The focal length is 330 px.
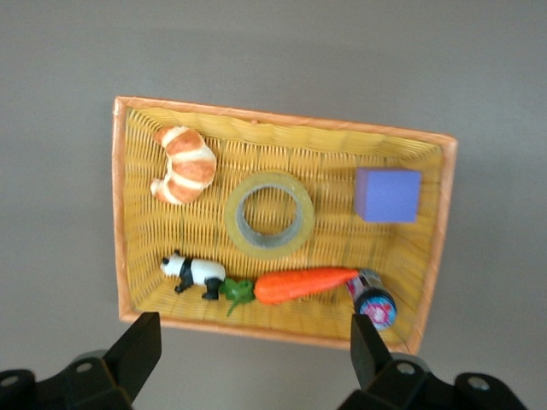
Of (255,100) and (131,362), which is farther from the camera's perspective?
(255,100)

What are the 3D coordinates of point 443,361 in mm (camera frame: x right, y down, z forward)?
(255, 234, 502)

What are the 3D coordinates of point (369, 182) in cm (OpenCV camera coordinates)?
(10.8, -3.0, 38.2)

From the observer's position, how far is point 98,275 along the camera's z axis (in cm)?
48.5

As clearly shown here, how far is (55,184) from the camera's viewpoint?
458mm

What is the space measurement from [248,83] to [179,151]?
12.5cm

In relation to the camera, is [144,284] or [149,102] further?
[144,284]

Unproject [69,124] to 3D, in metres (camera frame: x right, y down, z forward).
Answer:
(-0.277, -0.113, 0.440)

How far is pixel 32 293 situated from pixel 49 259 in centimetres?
6.5

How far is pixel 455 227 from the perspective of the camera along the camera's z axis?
0.458m

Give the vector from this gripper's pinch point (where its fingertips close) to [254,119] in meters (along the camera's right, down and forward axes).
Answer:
(-0.015, -0.164, 0.212)

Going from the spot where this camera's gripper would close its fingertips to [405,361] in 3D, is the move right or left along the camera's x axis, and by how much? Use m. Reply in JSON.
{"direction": "right", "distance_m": 0.053}

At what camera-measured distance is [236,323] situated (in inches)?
17.11

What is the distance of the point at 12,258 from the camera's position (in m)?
0.482

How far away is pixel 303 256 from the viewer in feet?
1.537

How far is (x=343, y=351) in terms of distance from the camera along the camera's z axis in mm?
502

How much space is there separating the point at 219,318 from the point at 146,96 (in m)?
0.307

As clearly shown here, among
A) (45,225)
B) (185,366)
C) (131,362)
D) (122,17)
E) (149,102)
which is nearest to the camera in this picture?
(131,362)

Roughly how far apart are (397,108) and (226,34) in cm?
23.7

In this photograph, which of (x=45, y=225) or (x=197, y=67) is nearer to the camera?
(x=197, y=67)

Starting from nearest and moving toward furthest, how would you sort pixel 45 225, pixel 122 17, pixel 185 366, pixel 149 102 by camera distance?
1. pixel 149 102
2. pixel 122 17
3. pixel 45 225
4. pixel 185 366

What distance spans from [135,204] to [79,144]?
11.9 cm

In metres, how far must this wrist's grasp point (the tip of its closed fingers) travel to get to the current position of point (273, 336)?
0.282

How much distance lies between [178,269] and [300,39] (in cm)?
33.7

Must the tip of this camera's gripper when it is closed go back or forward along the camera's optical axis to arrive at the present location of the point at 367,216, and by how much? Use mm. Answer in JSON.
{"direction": "forward", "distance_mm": 225}

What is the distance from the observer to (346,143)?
40.5cm

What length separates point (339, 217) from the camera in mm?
455
